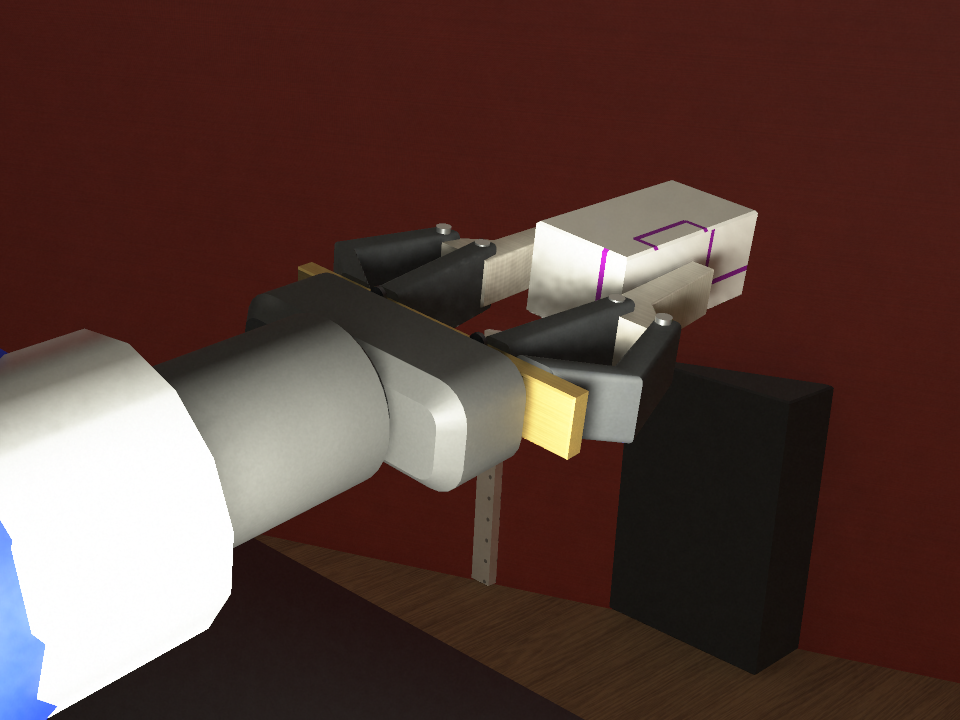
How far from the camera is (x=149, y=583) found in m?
0.228

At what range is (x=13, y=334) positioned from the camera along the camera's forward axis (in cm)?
322.7

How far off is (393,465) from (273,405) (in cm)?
4.2

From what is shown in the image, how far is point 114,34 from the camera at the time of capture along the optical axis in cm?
290.4

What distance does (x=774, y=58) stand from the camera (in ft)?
7.939

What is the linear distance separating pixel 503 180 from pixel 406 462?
241.3 cm

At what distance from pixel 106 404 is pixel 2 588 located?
4.0 cm

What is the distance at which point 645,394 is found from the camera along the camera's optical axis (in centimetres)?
31.0

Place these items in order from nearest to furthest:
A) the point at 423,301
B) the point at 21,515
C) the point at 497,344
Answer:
the point at 21,515 → the point at 497,344 → the point at 423,301

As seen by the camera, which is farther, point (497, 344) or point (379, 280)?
point (379, 280)

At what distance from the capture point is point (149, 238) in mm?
3012

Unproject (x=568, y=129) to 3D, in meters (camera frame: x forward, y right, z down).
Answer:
(2.594, 0.180, -0.469)

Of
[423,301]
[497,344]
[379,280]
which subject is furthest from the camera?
[379,280]

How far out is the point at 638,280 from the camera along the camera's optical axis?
1.189 feet

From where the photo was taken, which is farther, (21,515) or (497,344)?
(497,344)

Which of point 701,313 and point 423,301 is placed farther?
point 701,313

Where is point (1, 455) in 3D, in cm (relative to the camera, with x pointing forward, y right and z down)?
(21.4, -8.0, 1.6)

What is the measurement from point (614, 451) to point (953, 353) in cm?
71.7

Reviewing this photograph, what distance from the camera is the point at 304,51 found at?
9.028 ft

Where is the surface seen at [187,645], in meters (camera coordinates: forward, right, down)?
(0.747, -0.171, 0.167)

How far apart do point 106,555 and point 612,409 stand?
13.1 cm

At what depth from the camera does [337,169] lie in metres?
2.796

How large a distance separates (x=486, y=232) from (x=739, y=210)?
2.328m
